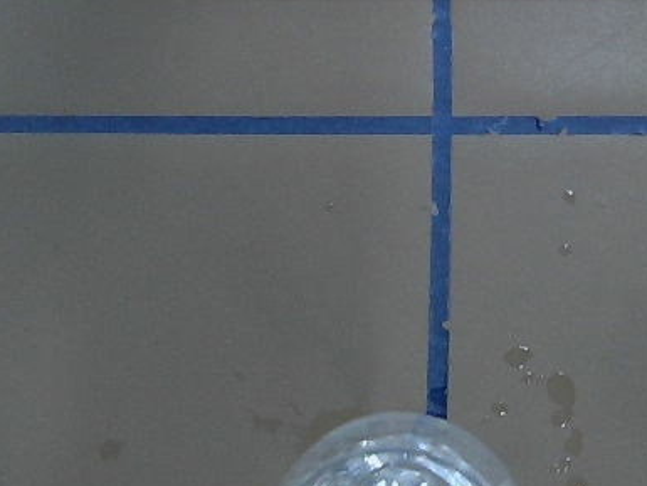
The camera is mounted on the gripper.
The spot at (36, 394) is at a depth of 40 centimetres.
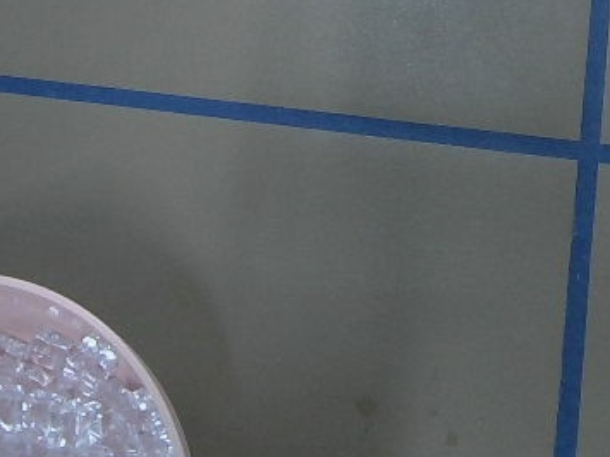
The spot at (559, 126) is at a depth of 41 centimetres.
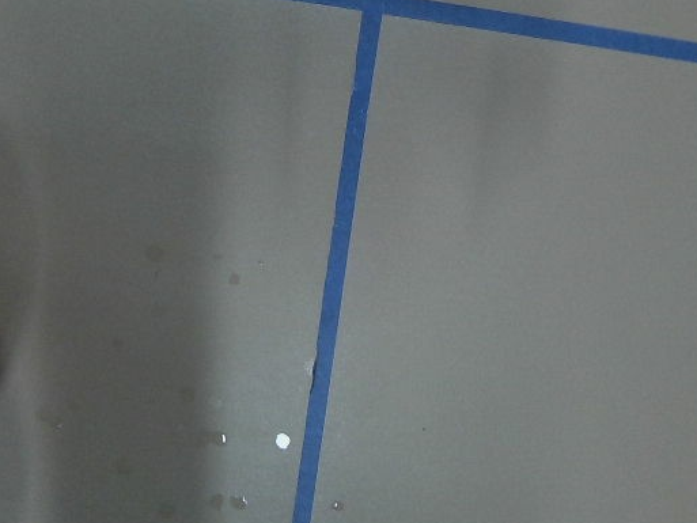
The spot at (586, 139) is at a depth of 33 centimetres.
